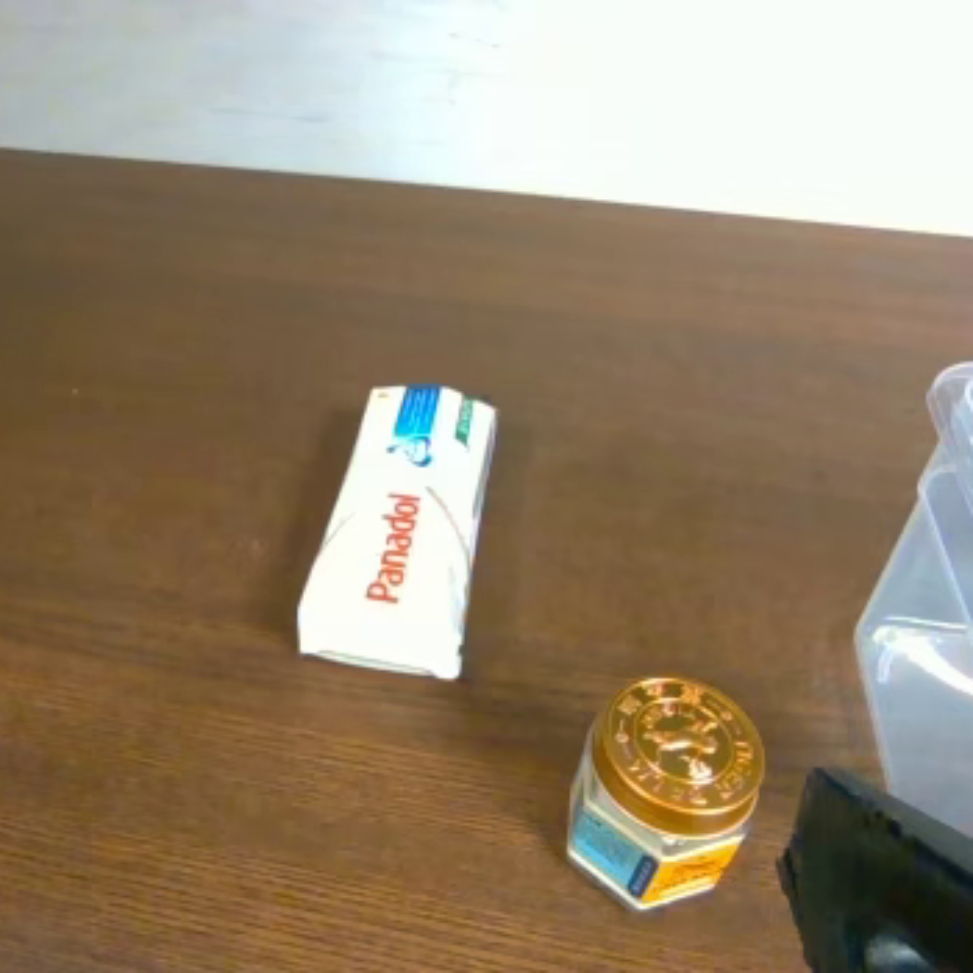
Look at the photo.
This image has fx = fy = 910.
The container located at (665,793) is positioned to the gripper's right.
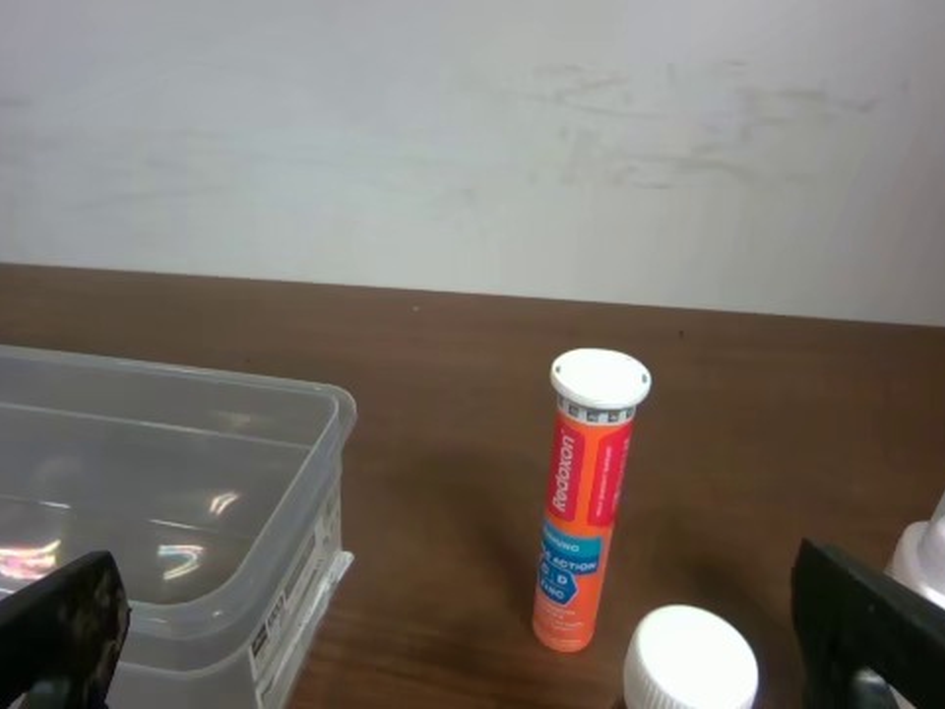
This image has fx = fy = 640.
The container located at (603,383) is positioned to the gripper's right.
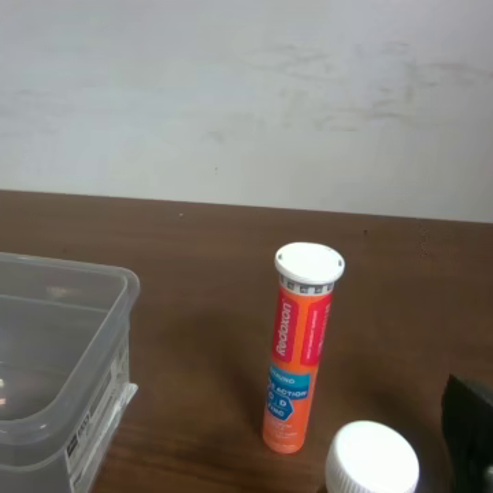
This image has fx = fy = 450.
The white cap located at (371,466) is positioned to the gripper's right.
